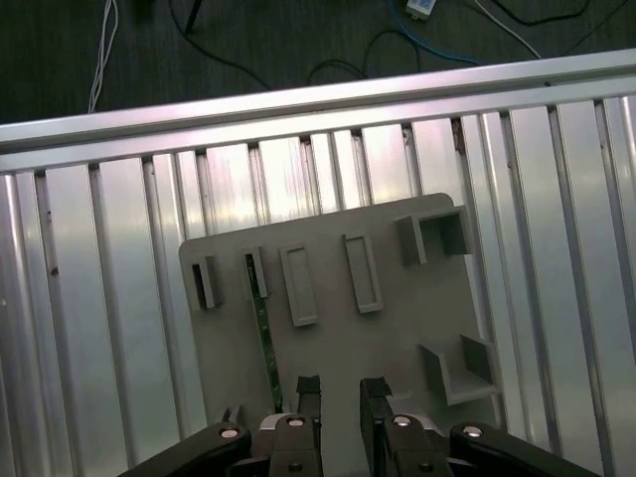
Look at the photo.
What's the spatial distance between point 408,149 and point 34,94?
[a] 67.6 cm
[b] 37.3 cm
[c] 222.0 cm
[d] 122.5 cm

d

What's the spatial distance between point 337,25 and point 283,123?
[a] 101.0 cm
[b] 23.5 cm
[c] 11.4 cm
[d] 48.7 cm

a

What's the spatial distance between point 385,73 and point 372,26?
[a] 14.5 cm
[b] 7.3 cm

a

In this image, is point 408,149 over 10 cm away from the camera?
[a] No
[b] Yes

b

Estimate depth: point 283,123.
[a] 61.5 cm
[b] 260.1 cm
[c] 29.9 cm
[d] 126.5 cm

c

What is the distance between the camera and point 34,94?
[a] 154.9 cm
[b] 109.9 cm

b

